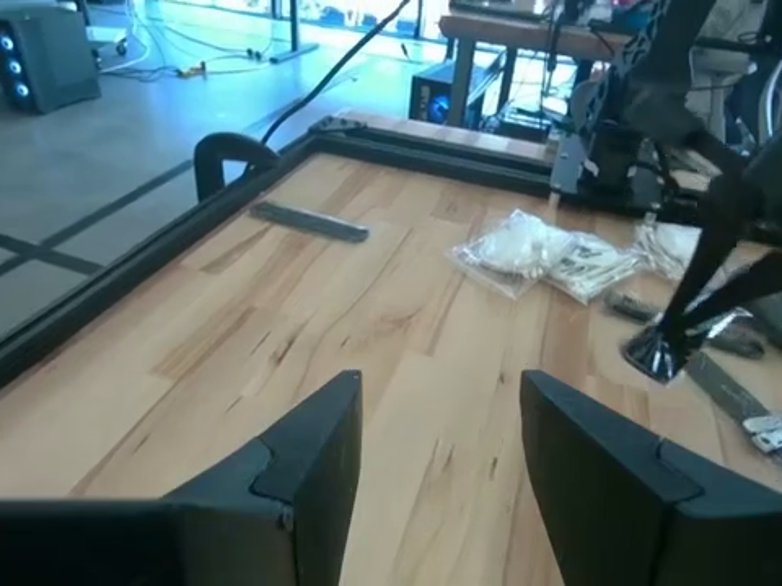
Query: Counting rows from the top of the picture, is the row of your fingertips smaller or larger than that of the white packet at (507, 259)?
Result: larger
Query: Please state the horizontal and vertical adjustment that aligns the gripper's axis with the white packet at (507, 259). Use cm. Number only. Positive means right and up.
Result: [8.4, -7.4]
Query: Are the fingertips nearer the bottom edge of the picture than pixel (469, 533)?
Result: no
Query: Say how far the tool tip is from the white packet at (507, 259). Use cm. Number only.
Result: 37.8
